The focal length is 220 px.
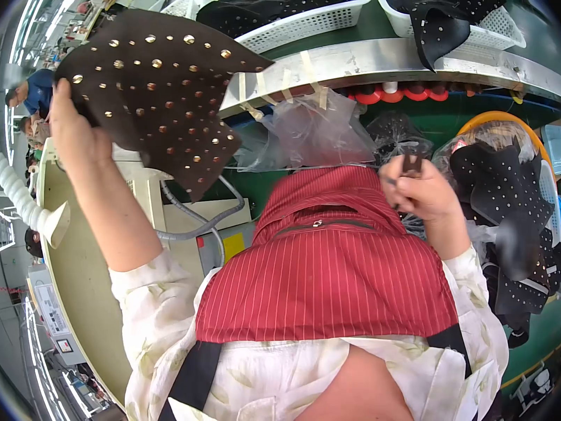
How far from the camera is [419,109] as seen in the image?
732mm

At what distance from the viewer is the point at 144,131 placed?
8.69 inches

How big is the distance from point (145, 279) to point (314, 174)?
53.5 cm

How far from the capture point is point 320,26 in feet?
1.066

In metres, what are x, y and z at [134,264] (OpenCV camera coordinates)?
(-0.182, 0.068, 0.217)

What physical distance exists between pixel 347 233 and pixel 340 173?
1.292 ft

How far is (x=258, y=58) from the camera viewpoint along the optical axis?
0.206 meters

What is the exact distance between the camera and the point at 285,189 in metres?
0.640

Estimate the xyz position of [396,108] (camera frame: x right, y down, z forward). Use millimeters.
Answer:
(511, -446, 765)

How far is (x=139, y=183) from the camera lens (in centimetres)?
48.7

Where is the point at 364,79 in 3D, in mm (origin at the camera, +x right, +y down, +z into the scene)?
(166, -257, 341)

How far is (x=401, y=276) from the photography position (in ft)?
0.581

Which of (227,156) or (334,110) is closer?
(227,156)

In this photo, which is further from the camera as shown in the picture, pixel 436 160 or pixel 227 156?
pixel 436 160

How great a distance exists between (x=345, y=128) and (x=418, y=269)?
379 millimetres

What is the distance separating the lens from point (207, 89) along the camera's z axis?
26.2 cm

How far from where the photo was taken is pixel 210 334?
0.167 m

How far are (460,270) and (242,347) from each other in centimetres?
30.2

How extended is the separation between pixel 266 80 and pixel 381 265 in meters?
0.408

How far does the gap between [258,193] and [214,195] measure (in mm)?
306
